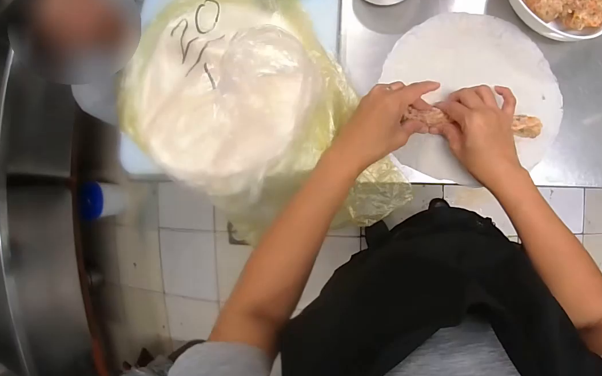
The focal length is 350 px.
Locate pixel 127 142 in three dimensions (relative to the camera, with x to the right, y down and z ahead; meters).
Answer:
(-0.274, -0.069, 0.496)

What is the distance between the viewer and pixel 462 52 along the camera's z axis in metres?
0.407

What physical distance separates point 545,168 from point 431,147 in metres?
0.162

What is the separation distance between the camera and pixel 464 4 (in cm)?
99.2

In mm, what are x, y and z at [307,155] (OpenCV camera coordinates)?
(8, -39, 425)

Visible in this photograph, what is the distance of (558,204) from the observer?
1104mm

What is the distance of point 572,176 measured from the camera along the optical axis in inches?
14.55

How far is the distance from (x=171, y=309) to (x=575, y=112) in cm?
169.1

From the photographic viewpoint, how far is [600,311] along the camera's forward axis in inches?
9.01

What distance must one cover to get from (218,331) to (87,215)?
1348 mm

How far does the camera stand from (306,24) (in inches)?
17.00

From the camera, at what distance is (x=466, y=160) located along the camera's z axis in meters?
0.358

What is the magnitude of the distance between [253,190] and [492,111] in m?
0.289

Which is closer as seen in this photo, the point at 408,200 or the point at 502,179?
the point at 502,179

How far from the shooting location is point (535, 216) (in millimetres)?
300

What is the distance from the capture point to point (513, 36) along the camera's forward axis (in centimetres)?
38.8

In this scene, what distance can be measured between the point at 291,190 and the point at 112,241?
4.807ft

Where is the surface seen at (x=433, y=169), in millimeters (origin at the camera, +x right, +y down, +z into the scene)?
(165, -24, 417)

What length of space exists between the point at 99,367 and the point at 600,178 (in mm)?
2064
